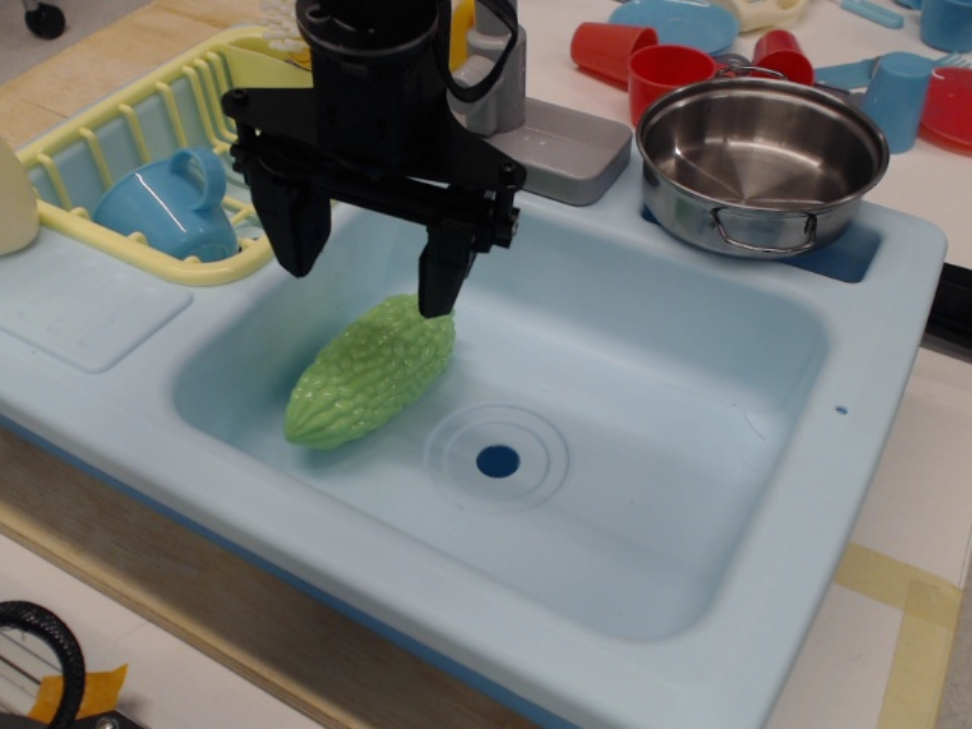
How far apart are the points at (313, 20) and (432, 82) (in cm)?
5.0
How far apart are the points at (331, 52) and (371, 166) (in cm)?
4.4
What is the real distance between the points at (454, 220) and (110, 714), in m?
0.18
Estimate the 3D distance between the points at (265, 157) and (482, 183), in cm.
7.6
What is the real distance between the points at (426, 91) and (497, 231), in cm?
4.9
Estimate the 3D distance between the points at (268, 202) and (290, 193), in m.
0.009
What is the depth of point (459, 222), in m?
0.30
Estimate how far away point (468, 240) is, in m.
0.30
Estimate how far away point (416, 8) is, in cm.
25.5
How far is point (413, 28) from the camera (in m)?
0.26
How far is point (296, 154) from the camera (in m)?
0.32
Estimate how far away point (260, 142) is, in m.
0.31
